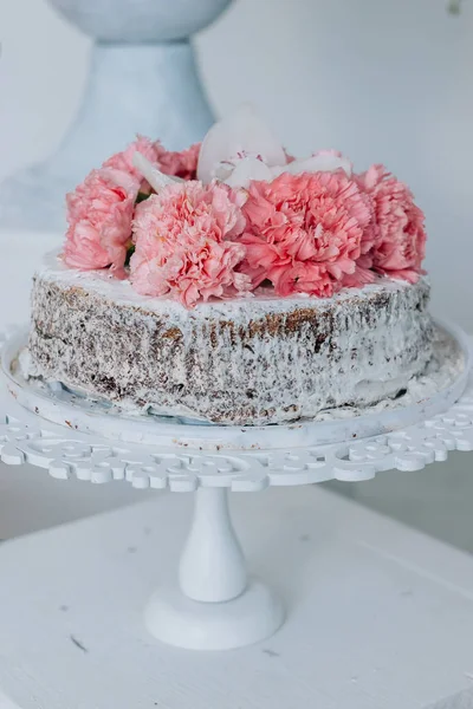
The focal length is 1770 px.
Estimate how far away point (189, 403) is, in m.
0.887
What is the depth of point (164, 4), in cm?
121.7
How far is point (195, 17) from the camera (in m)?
1.236
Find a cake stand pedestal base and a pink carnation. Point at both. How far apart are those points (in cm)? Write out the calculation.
Cake stand pedestal base: at (213, 587), depth ≈ 100.9 cm
Pink carnation: at (304, 232), depth ≈ 87.9 cm
Offset in the image plane ≈ 20.0 cm
Depth offset = 100.9 − 87.9 = 13.0 cm
Total distance = √(offset in the image plane² + depth offset²) = √(20.0² + 13.0²) = 23.9 cm
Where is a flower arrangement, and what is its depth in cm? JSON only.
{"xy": [240, 220], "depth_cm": 87.6}
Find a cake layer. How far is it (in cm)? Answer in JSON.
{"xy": [228, 349], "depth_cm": 88.0}
